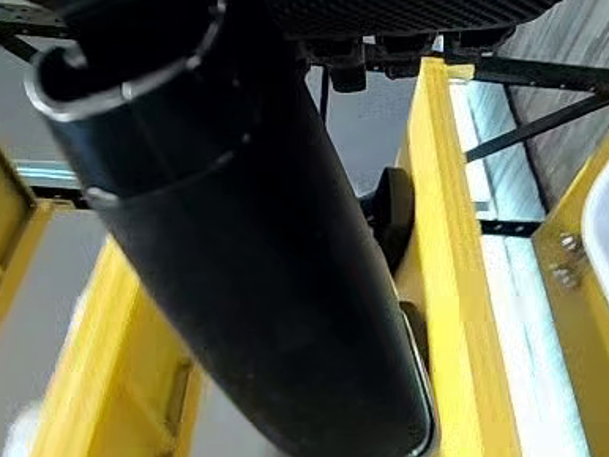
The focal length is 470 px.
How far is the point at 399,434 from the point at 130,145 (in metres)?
0.077

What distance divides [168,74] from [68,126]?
0.039ft

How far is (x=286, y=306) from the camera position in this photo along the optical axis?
0.220 ft

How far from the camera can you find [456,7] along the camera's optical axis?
5.8cm

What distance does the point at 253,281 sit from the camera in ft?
0.212

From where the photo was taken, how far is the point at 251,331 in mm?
69

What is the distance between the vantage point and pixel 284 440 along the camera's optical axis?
8.6cm

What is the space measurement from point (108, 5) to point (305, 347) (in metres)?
0.049

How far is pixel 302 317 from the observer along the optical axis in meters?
0.068

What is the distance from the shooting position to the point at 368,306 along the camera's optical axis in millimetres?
76

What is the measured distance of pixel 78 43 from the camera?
55mm

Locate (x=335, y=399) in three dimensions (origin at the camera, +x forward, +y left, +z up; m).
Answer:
(0.080, -0.005, -0.028)

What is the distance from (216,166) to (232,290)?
18 millimetres

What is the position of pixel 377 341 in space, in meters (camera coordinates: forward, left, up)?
(0.080, -0.012, -0.019)

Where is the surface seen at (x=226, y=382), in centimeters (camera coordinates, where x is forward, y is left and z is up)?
(7.8, 1.2, -2.4)

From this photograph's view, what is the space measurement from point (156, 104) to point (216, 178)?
1.0cm

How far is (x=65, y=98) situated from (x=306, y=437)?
0.213 feet

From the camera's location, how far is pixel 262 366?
0.073 m
